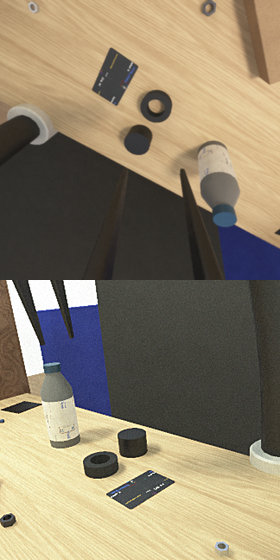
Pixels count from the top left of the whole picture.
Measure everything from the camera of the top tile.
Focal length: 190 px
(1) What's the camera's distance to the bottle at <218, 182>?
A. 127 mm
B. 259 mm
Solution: B. 259 mm
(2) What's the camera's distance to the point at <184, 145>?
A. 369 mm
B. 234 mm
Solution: A. 369 mm
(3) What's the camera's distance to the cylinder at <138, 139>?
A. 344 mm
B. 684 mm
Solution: A. 344 mm
